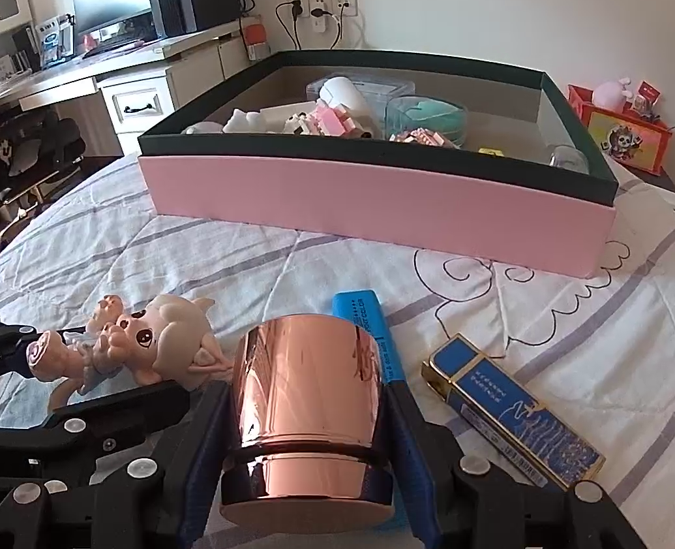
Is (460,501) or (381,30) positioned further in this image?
(381,30)

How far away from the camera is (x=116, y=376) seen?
0.145 m

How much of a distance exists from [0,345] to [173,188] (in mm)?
151

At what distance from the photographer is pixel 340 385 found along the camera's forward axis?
0.317 ft

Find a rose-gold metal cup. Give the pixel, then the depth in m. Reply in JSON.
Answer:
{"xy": [309, 406], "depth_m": 0.091}

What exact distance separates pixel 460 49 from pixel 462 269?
1243mm

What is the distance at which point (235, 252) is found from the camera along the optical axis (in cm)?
21.8

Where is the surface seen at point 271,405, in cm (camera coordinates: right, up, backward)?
(-1.6, -3.2, -9.3)

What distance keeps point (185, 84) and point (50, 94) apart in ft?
1.955

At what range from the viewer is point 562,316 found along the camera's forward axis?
172mm

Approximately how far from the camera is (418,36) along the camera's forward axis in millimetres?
1155

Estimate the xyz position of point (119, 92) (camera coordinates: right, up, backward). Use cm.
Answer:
(-64.4, 56.2, -99.7)

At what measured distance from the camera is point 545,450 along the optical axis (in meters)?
0.113

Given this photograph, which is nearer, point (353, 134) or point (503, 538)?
point (503, 538)

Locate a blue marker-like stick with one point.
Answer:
[368,321]

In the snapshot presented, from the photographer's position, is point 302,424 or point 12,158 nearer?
point 302,424

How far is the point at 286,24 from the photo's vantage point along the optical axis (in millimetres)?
1234

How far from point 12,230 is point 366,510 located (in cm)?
219.2

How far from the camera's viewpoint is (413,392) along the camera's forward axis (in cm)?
15.0
